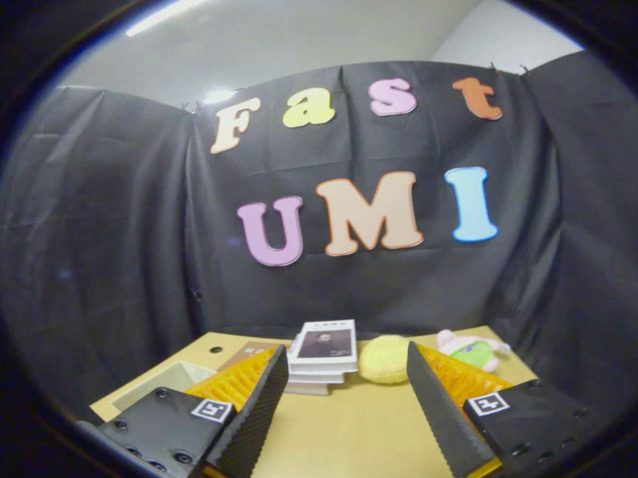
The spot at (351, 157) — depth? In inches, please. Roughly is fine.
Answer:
Approximately 35 inches.
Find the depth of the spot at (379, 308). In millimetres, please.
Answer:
Approximately 883 millimetres.
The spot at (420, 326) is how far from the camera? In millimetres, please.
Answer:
808 millimetres from the camera.
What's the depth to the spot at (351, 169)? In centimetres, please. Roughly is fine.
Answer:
The depth is 90 centimetres.
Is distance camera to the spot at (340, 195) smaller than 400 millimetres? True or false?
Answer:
False
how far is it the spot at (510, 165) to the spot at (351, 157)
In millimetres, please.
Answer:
Approximately 644 millimetres.
